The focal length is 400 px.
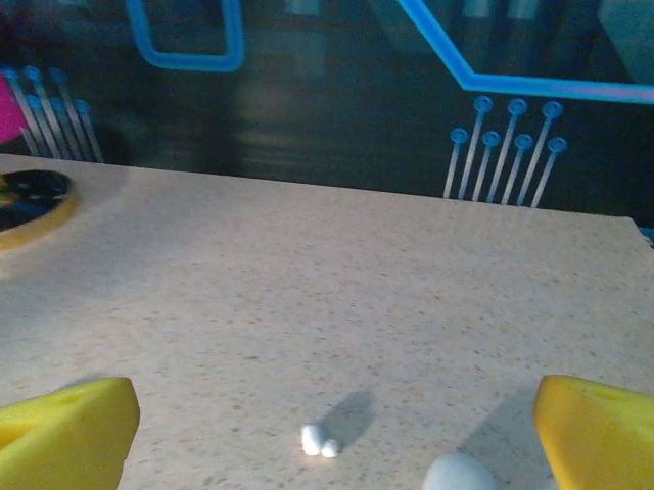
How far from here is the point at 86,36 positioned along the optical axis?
48.3 centimetres

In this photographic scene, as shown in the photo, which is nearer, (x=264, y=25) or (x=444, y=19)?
(x=444, y=19)

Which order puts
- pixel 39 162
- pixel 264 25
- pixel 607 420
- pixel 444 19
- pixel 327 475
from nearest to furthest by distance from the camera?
pixel 607 420, pixel 327 475, pixel 444 19, pixel 264 25, pixel 39 162

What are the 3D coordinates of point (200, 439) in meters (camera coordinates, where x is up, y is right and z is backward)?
(-0.133, -0.089, -0.278)

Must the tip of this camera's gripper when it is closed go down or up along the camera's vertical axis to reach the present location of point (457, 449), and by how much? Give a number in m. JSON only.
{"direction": "down", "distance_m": 0.104}

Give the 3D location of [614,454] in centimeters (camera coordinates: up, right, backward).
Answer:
(-3.6, 5.0, -6.9)

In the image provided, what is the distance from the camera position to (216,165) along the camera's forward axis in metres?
0.564

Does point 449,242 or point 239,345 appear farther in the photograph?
point 449,242

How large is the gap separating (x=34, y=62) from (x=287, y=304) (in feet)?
1.565

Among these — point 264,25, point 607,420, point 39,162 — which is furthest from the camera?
point 39,162

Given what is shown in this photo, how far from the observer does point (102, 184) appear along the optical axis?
54.7 centimetres

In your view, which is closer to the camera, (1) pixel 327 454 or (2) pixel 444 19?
(1) pixel 327 454

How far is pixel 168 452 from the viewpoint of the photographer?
271 millimetres

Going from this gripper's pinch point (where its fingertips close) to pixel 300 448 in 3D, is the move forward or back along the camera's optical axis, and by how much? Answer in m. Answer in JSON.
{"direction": "forward", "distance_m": 0.181}

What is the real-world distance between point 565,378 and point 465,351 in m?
0.268

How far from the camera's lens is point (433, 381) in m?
0.315

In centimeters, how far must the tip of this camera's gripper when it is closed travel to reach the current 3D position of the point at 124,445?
4.8

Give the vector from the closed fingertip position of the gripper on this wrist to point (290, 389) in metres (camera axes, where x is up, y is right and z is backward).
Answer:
(-0.074, -0.031, -0.216)

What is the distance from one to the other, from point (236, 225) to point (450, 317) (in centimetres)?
26.3

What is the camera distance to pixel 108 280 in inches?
15.78

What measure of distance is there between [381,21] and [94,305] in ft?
1.322

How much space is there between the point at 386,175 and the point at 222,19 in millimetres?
264

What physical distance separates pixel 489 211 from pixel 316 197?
0.220m

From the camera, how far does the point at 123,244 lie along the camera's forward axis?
44.4 centimetres

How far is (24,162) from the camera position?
0.593 m

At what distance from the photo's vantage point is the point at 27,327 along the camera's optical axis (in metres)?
0.354

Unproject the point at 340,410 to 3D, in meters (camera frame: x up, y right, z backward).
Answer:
(-0.120, 0.009, -0.295)
